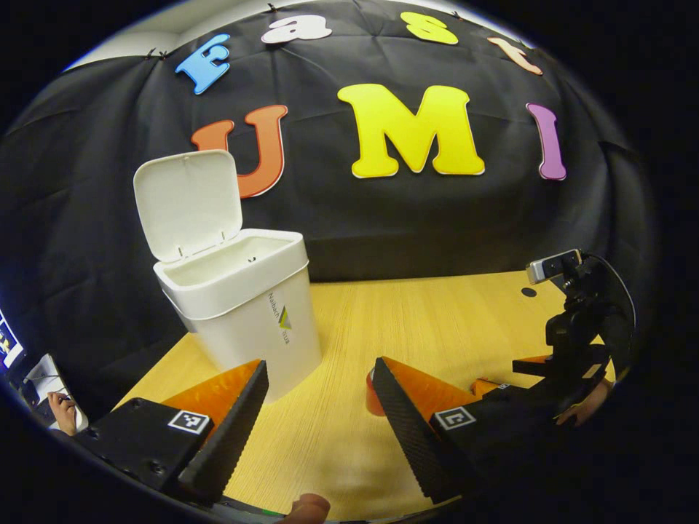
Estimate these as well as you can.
measured depth of the surface at 304,351: 35.5cm
the surface at 167,369 camera distance: 35.8cm
the surface at 208,375 depth from viewpoint: 36.6cm
the surface at 289,319/the surface at 485,268 farther from lens: the surface at 485,268
the surface at 304,351–the surface at 485,268 distance: 60.7cm
camera range to the surface at 326,233: 58.9cm
